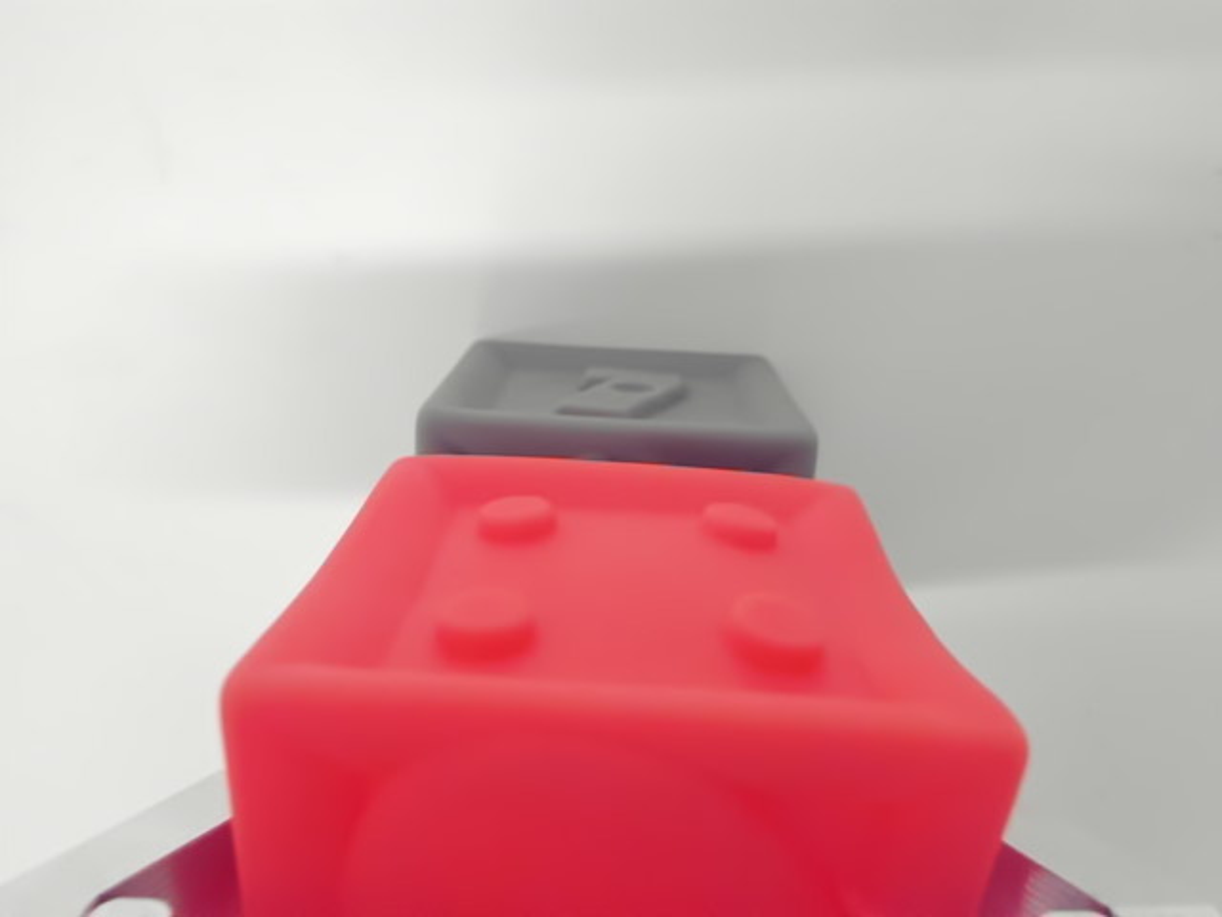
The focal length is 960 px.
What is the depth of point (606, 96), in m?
0.17
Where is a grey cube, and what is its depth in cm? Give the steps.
Location: (516, 396)
Edges: (434, 394), (804, 417)
Span in the image = √((804 - 434)² + (417 - 394)²) = 371 px
Physical span ≈ 5.4 cm
Depth = focal length × physical span / span in the image = 960 × 5.4 / 371 = 14.0 cm
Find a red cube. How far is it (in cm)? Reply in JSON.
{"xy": [562, 688], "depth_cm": 6.6}
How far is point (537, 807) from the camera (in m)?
0.07
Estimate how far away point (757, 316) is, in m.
0.18
